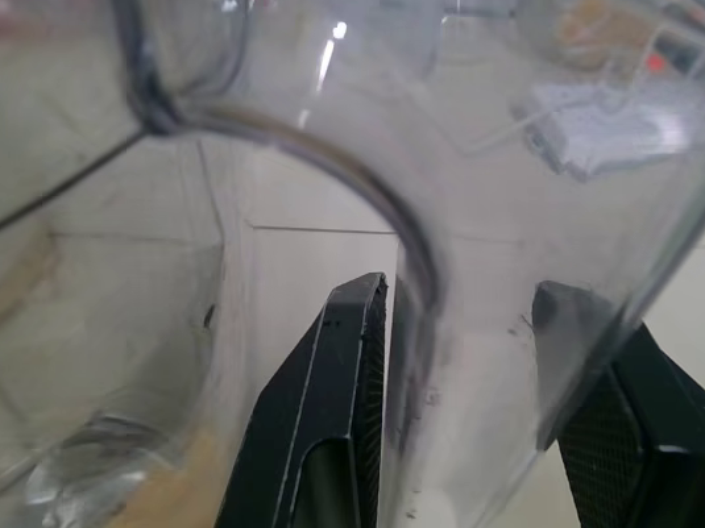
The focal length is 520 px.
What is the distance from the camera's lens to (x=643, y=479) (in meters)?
0.058

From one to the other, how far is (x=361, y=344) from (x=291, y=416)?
0.045ft

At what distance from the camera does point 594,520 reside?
2.71 inches

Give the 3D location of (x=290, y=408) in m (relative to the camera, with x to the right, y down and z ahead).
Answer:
(-0.007, 0.018, 0.064)

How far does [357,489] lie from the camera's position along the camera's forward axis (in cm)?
6.4

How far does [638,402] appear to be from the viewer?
2.46 inches

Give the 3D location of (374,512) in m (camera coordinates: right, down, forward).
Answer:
(0.003, 0.035, 0.073)

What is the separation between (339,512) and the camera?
0.206 feet

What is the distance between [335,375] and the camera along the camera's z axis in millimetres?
66

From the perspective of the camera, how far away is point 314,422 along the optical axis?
6.1 centimetres

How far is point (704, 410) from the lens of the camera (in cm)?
6.5

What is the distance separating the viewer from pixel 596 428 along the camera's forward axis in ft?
0.221

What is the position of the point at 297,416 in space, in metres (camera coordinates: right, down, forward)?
(-0.006, 0.018, 0.062)
